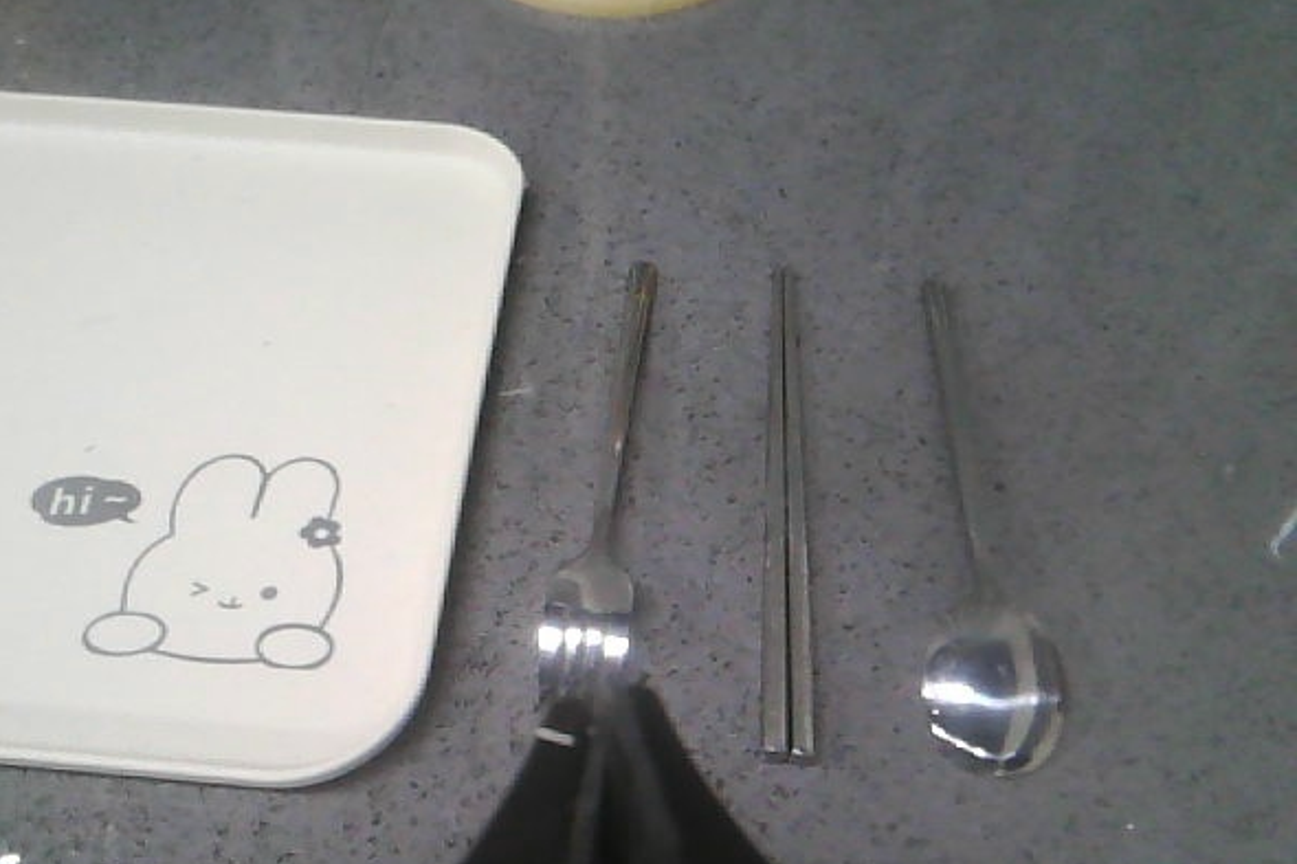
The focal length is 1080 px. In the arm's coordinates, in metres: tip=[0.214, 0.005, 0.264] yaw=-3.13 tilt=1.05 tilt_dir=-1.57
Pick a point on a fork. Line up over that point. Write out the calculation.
Fork: pixel (585, 625)
Going straight down, the gripper lands: below the picture
Error right in the picture ≈ -0.004 m
Error up in the picture ≈ 0.110 m
Picture right, in the arm's axes = (cos(yaw), sin(yaw)) = (cos(-3.13), sin(-3.13)) = (-1.000, -0.012)
Picture up, in the arm's axes = (-sin(yaw), cos(yaw)) = (0.012, -1.000)
Move = error right · picture right + error up · picture up = -0.004 · (-1.000, -0.012) + 0.110 · (0.012, -1.000) = (0.005, -0.110) m
New position = tip + move = (0.214, 0.005) + (0.005, -0.110) = (0.219, -0.105) m
Length of the move = √(0.005² + (-0.110)²) = 0.110 m
Already lined up (within 0.02 m)? 0.110 ≥ 0.02, so no
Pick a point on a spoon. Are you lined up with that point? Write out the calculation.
Spoon: pixel (992, 682)
Going straight down, the gripper lands: below the picture
Error right in the picture ≈ 0.106 m
Error up in the picture ≈ 0.093 m
Picture right, in the arm's axes = (cos(yaw), sin(yaw)) = (cos(-3.13), sin(-3.13)) = (-1.000, -0.012)
Picture up, in the arm's axes = (-sin(yaw), cos(yaw)) = (0.012, -1.000)
Move = error right · picture right + error up · picture up = 0.106 · (-1.000, -0.012) + 0.093 · (0.012, -1.000) = (-0.105, -0.094) m
New position = tip + move = (0.214, 0.005) + (-0.105, -0.094) = (0.109, -0.089) m
Length of the move = √((-0.105)² + (-0.094)²) = 0.141 m
Lined up (within 0.02 m)? 0.141 ≥ 0.02, so no
